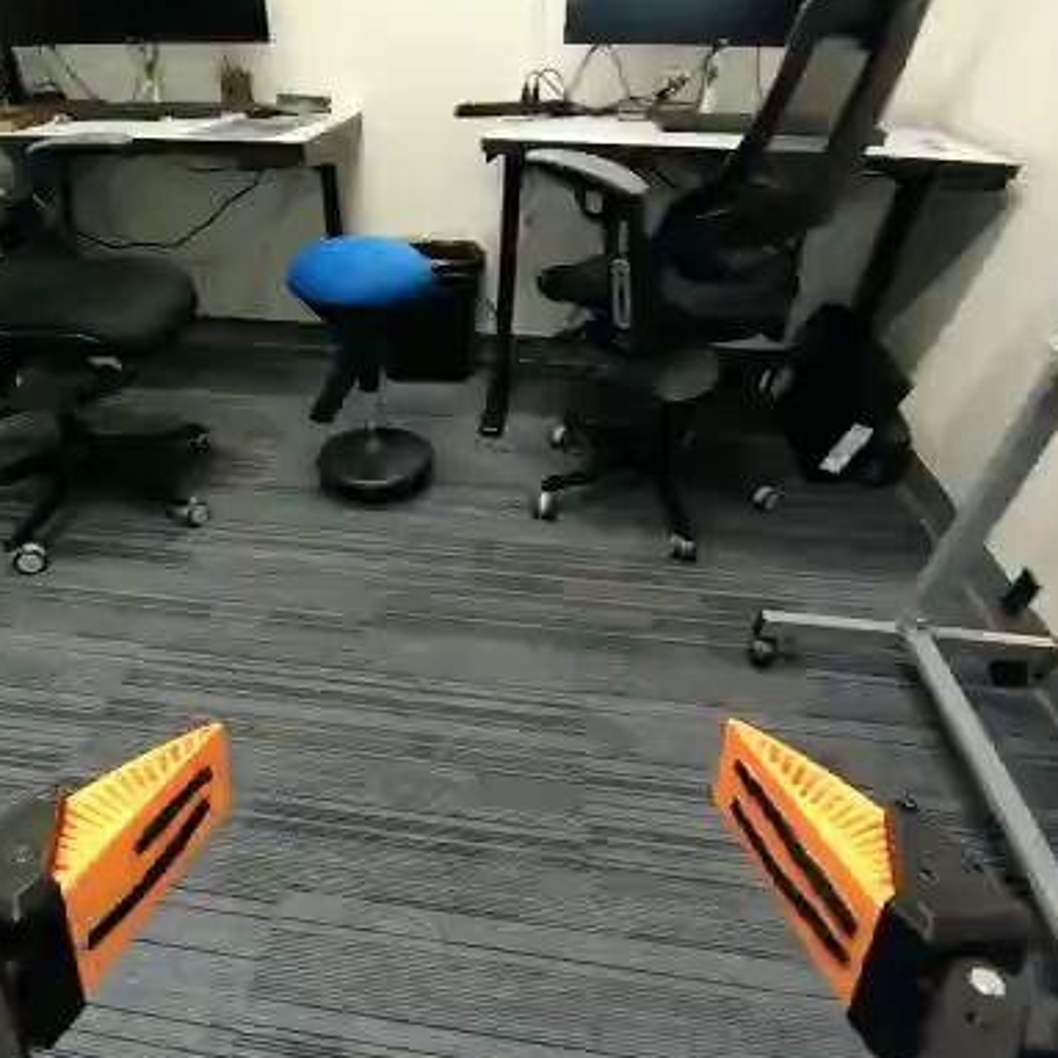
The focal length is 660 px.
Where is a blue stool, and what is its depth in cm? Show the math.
Pixel: (354, 280)
Edge pixels: (360, 236), (360, 498)
Apparent span = 498 - 236 = 262 px
Physical span ≈ 60.5 cm
Distance = focal length * physical span / apparent span = 660 * 60.5 / 262 = 152.4 cm
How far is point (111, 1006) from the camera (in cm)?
87.1
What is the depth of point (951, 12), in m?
1.68
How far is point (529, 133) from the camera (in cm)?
161.5
